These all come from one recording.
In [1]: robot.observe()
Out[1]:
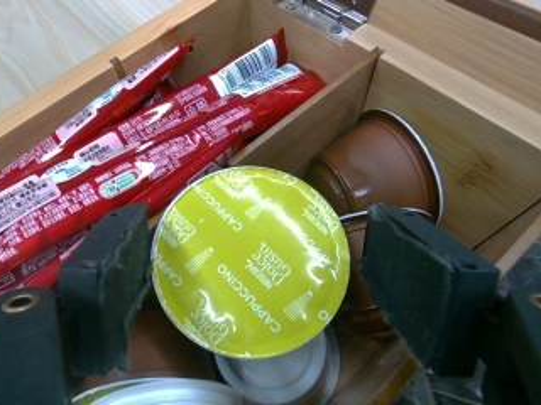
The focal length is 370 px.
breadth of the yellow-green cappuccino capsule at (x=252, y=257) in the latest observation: 4.5 centimeters.
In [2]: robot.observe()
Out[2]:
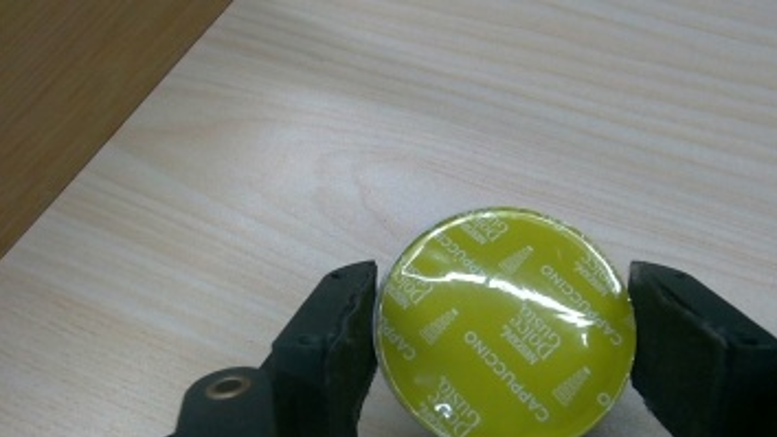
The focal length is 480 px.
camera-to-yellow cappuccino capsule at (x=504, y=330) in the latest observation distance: 8.0 centimeters.
